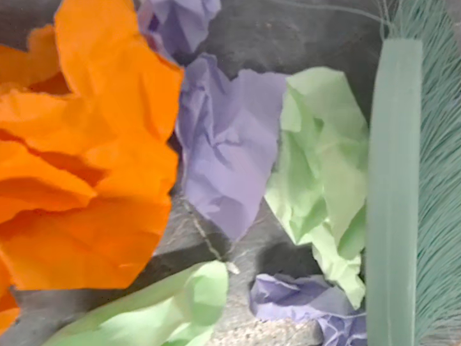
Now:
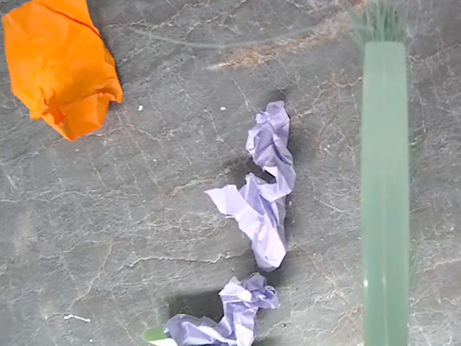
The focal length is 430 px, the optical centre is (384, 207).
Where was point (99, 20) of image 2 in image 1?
out of view
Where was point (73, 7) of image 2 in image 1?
out of view
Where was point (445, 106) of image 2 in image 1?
out of view
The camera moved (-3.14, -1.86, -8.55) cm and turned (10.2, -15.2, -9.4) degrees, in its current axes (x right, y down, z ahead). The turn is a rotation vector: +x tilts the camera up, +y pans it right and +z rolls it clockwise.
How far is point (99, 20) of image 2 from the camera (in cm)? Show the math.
In image 1: out of view, so can't triangulate
Depth by eye ~ 23.8 cm
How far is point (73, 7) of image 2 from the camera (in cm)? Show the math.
In image 1: out of view, so can't triangulate
Depth by eye ~ 22.1 cm
